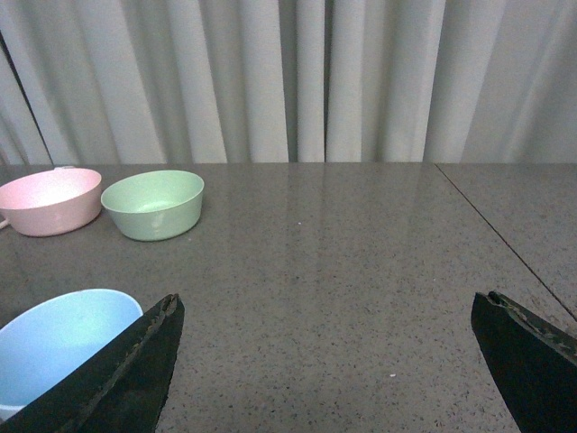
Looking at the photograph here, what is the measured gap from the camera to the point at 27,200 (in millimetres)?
454

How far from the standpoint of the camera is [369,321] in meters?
0.296

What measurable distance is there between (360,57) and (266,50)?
13.7cm

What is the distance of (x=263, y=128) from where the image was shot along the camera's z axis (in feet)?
1.911

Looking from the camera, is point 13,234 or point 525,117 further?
point 525,117

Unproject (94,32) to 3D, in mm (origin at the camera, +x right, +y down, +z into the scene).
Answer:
(-280, -271, 512)

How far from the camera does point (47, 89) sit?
566 millimetres

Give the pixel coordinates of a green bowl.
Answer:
[152, 204]

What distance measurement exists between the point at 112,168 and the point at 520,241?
61.6cm

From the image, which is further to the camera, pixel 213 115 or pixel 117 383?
pixel 213 115

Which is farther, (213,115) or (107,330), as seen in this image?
(213,115)

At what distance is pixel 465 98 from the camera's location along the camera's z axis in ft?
1.857

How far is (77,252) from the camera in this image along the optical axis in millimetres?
390

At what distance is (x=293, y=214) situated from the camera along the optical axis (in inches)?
18.11

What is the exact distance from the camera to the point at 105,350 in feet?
0.243

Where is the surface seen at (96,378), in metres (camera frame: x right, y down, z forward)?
(-0.036, 0.029, 0.066)

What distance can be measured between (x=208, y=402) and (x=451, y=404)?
159mm

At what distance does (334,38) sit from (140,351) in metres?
0.530

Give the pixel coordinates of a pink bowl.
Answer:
[50,198]

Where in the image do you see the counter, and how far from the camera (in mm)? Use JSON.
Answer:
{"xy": [361, 271], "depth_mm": 356}
